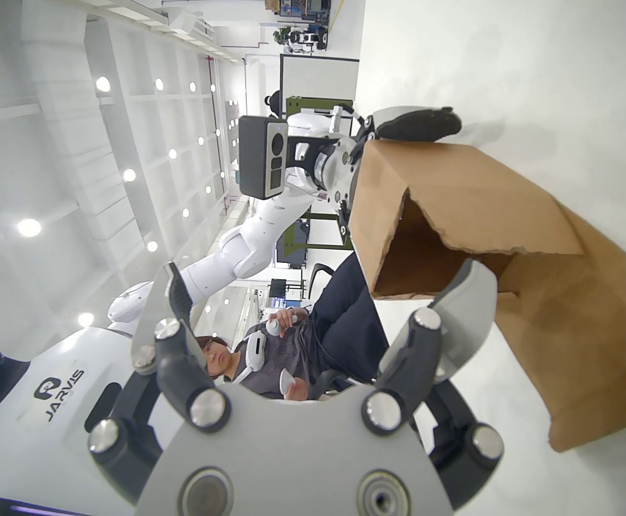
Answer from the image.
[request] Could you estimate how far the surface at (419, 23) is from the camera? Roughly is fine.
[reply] The surface at (419, 23) lies at roughly 0.2 m from the camera.
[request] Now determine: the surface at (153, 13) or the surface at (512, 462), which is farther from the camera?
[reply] Looking at the surface at (153, 13) and the surface at (512, 462), the one further back is the surface at (153, 13).
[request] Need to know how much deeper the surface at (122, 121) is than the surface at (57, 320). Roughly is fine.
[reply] The front-to-back separation from the surface at (57, 320) back to the surface at (122, 121) is 0.9 m.
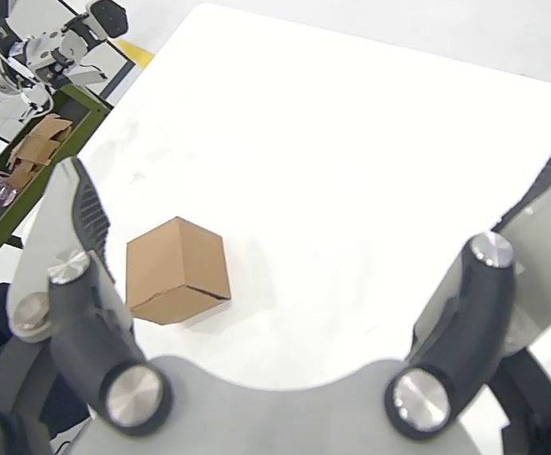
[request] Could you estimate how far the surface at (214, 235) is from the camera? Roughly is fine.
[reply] The surface at (214, 235) lies at roughly 0.5 m from the camera.
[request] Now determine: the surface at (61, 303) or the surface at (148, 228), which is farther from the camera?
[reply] Looking at the surface at (61, 303) and the surface at (148, 228), the one further back is the surface at (148, 228).
